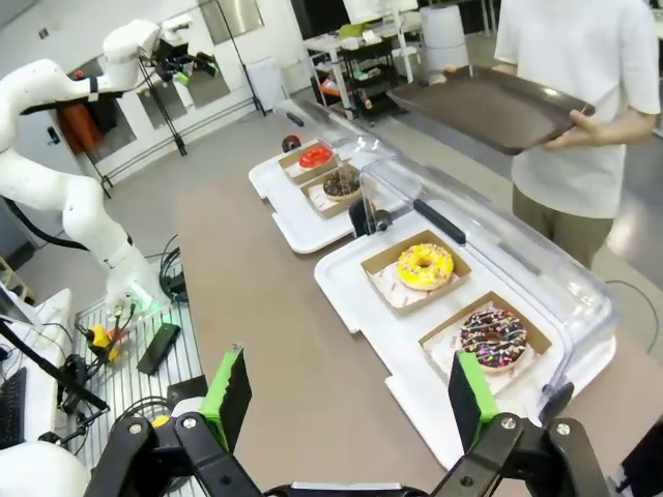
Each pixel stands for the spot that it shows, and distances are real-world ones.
Operator: Please give distance of point (513, 130) from point (309, 46).
Robot: ~10.1 ft
Operator: Let me know the depth of point (630, 243).
Robot: ~4.9 ft
Operator: Depth to point (90, 366), please.
Robot: ~2.8 ft
Operator: From where the camera stands, is point (513, 130) or point (309, 46) closer?
Robot: point (513, 130)
Operator: Point (209, 177) is how far from the camera?
Robot: ~10.5 ft
Operator: please estimate depth for point (410, 60)
Robot: ~10.3 ft
Operator: point (233, 89) further than 20 ft from cam
(Y/N)
Robot: N
